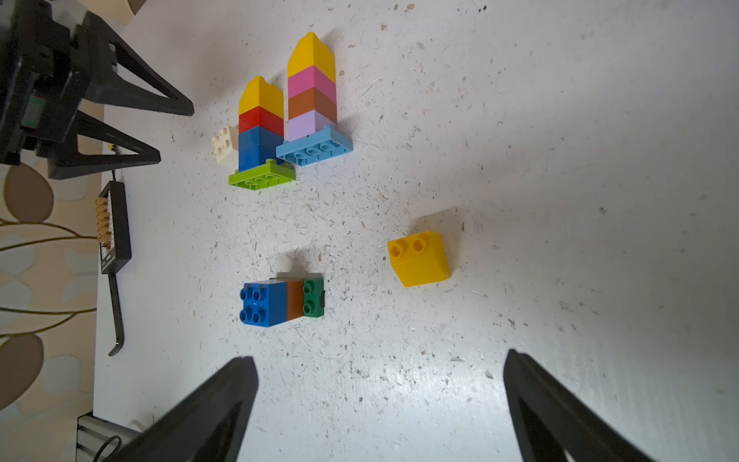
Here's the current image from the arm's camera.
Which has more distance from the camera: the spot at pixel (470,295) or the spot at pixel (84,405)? the spot at pixel (84,405)
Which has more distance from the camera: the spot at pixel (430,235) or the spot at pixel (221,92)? the spot at pixel (221,92)
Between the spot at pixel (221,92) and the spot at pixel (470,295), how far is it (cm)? 39.1cm
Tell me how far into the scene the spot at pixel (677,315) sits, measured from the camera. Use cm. 13.3cm
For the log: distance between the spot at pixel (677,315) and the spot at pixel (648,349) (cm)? 2.2cm
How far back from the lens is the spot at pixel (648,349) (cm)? 13.7cm
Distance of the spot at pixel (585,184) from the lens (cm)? 15.6cm
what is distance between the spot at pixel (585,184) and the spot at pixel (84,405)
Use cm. 82.7cm
